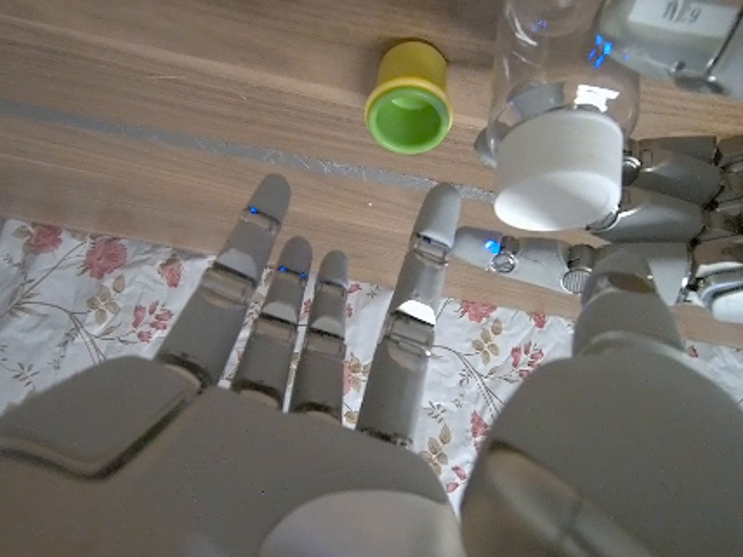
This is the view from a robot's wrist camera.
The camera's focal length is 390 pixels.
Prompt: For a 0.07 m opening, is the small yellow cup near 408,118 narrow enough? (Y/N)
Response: Y

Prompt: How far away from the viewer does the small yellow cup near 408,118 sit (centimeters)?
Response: Around 24.5 cm

